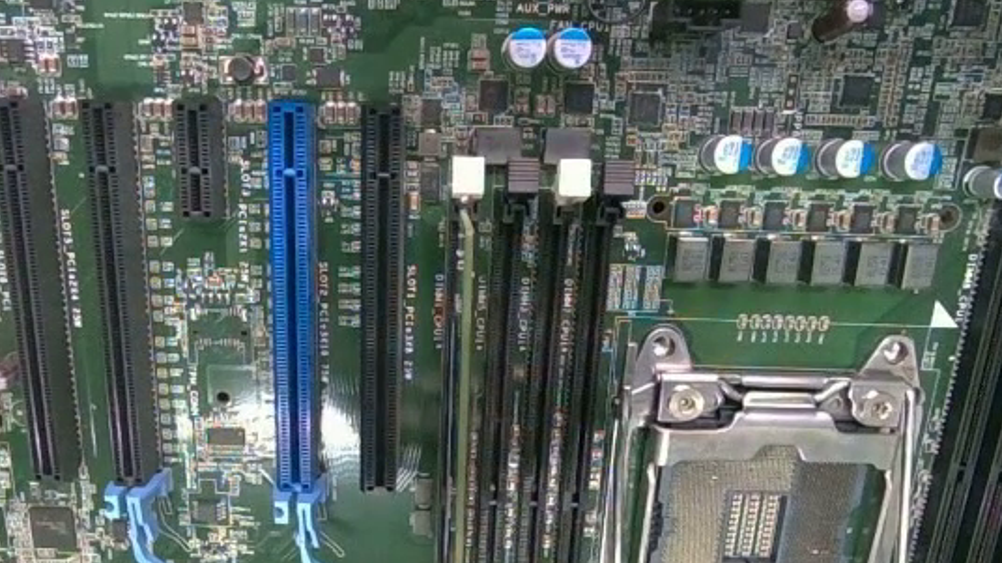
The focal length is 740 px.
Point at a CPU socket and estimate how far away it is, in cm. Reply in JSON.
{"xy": [758, 494], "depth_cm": 18.6}
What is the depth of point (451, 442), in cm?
18.3
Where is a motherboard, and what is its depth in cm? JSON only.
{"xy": [316, 274], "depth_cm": 17.4}
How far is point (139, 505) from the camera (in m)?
0.176
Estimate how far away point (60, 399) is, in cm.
18.1
